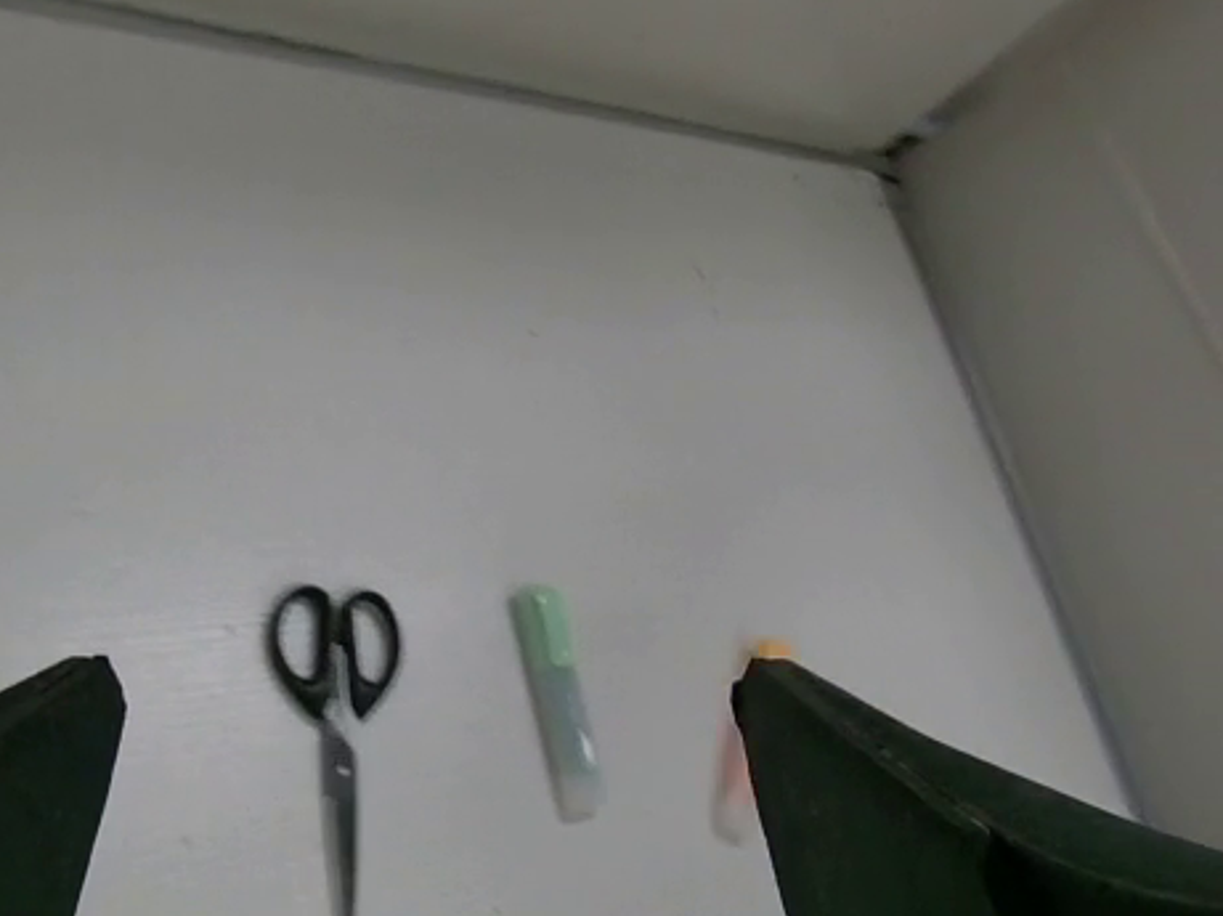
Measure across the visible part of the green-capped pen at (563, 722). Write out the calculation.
Real span ≈ 12.2 cm
Edges: (530, 584), (587, 819)
Span in the image = √((587 - 530)² + (819 - 584)²) = 242 px
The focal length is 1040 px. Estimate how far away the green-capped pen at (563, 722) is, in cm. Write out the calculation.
Depth = focal length · real span / span in the image = 1040 · 12.2 / 242 = 52.4 cm
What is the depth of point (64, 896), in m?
0.13
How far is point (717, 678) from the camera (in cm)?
60.0
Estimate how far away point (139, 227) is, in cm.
51.1
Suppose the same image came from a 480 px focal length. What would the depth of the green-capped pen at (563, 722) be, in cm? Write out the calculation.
Depth = focal length · real span / span in the image = 480 · 12.2 / 242 = 24.2 cm
